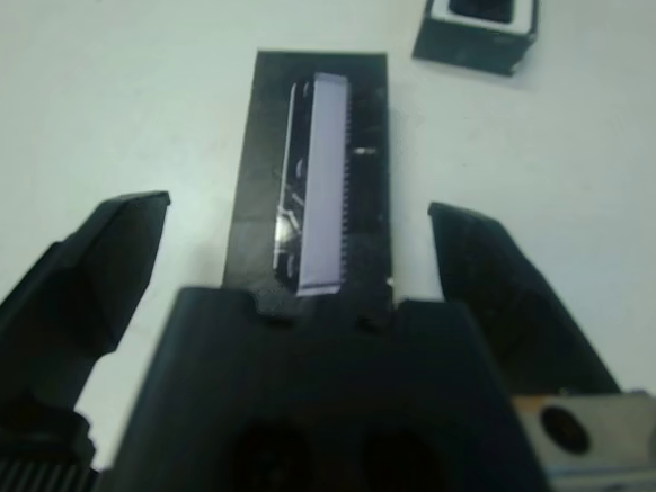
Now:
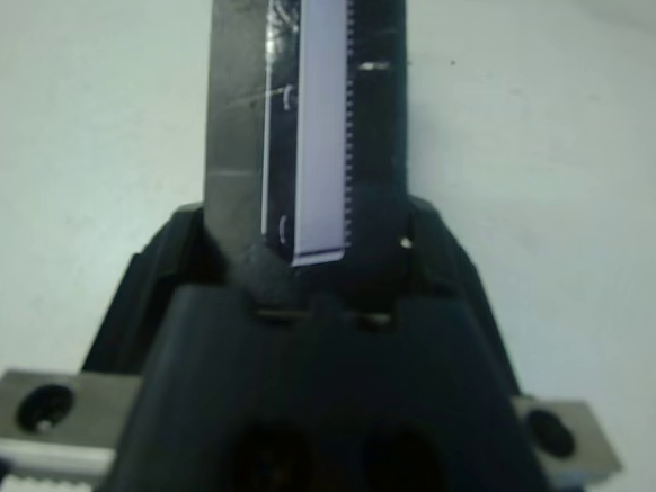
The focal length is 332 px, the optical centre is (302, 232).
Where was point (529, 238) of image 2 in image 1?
[623, 73]
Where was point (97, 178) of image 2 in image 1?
[302, 10]
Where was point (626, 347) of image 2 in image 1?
out of view
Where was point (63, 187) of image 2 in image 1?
[279, 15]
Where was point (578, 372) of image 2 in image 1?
[648, 151]
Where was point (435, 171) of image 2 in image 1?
[558, 24]
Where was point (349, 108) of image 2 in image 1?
moved
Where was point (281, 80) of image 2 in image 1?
moved
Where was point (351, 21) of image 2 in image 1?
moved
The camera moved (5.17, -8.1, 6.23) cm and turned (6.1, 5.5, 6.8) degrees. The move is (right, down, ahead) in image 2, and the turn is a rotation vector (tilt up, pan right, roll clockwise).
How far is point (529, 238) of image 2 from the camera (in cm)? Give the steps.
Match in image 1: (623, 73)
Lens distortion: too large to triangulate
Depth ≈ 12.0 cm
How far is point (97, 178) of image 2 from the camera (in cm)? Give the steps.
Match in image 1: (302, 10)
Lens distortion: small
Corrected for the turn = (302, 10) rotated by (-6.1, -5.5, -6.8) degrees = (248, 60)
Parallax in x = 248 - 97 = 151 px
Pixels from centre = 248 - 302 = -54 px
Depth = (focal length × move right - pixels from centre × move ahead) / parallax = (332 × 5.17 - (-54) × 6.23) / 151 = (1716.44 - (-336.42)) / 151 = 2052.86 / 151 = 13.6 cm
